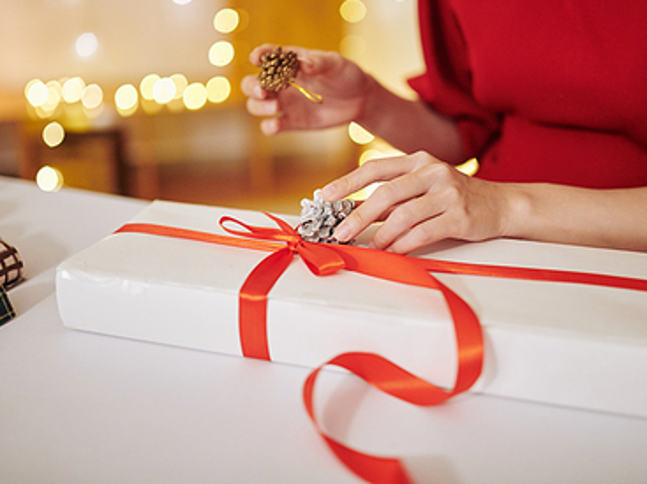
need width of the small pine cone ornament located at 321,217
4.5 centimeters

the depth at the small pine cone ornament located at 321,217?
64.5 centimeters

